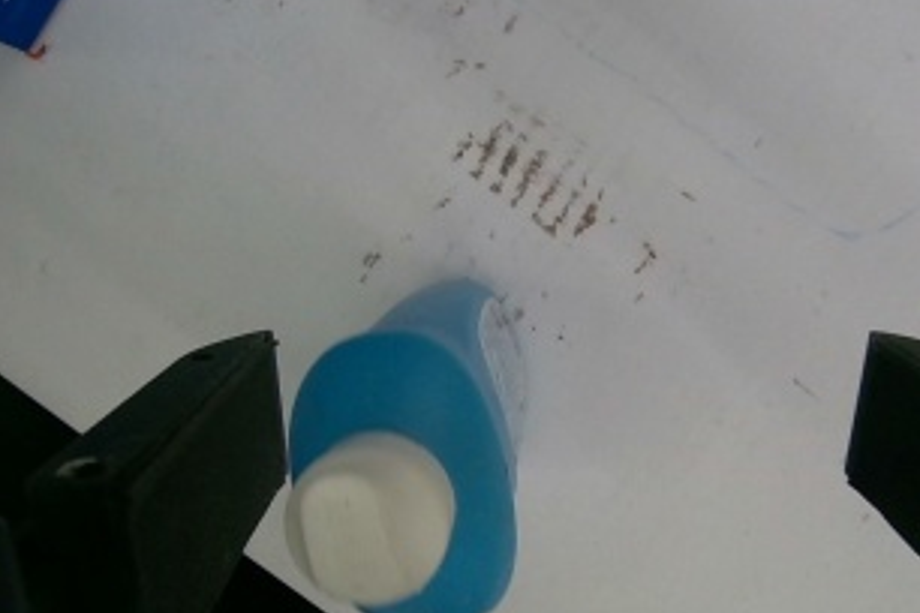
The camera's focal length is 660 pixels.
Can you tell how far the white cap is from the camera? Roughly is fine.

118 mm

Tell me how wide the white cap is. Roughly is fine.

32 mm

How far is the white cap at (x=371, y=512) to the bottle at (x=410, y=407)? Roughly is fine.

32 mm

